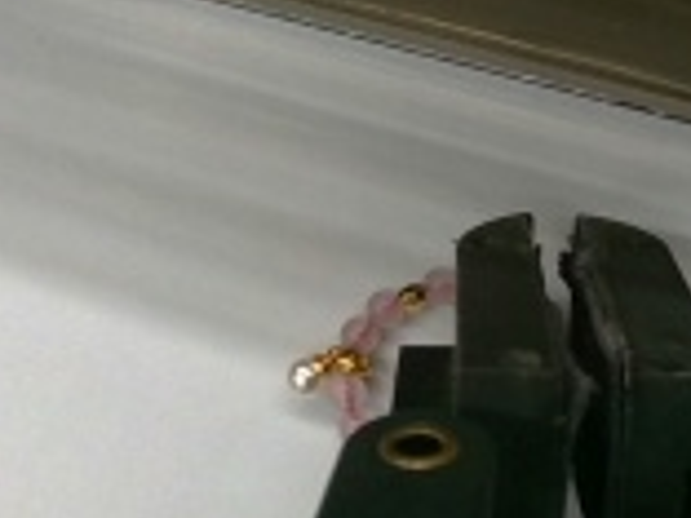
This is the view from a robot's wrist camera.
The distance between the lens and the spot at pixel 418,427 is 6.8 centimetres.
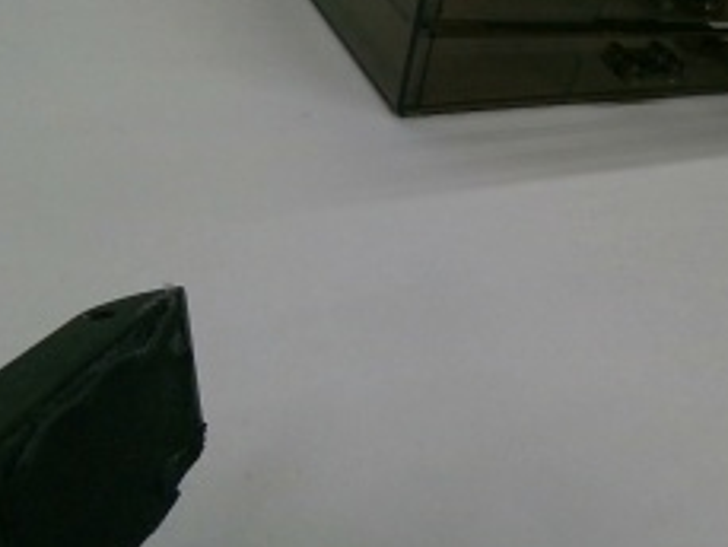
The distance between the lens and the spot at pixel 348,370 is 17.6 centimetres.
